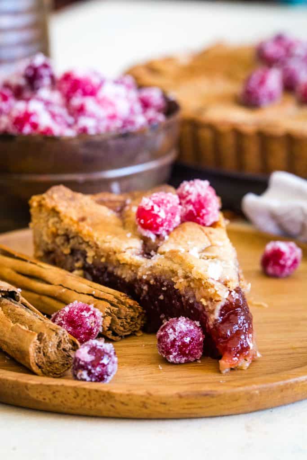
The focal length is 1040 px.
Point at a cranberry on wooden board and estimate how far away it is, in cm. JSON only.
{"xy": [79, 320], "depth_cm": 35.3}
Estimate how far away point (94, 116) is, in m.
0.448
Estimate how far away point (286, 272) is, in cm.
41.5
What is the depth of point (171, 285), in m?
0.367
